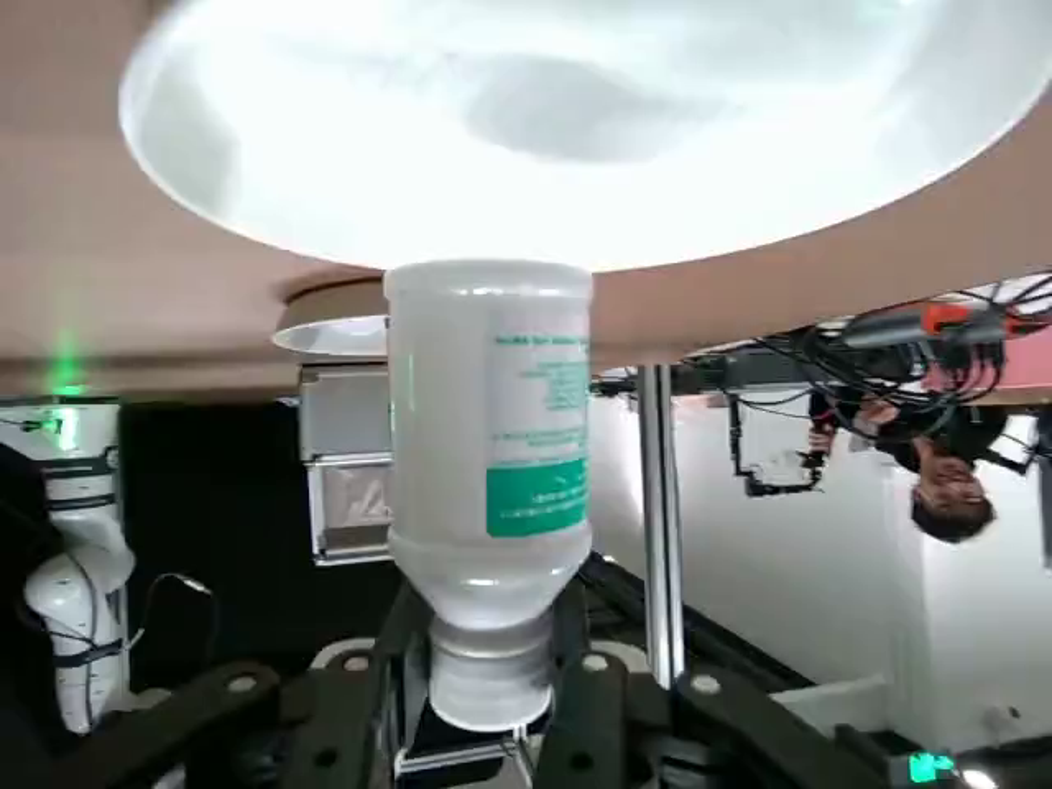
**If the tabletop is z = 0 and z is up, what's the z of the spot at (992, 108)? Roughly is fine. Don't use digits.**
Two centimetres.

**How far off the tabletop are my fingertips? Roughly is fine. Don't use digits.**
Twelve centimetres.

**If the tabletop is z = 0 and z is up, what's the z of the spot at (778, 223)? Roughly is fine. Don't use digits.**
Two centimetres.

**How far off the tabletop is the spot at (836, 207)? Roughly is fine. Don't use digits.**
Two centimetres.

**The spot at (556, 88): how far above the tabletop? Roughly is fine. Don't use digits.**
Zero centimetres.

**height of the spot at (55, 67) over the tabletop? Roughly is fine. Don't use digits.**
Zero centimetres.

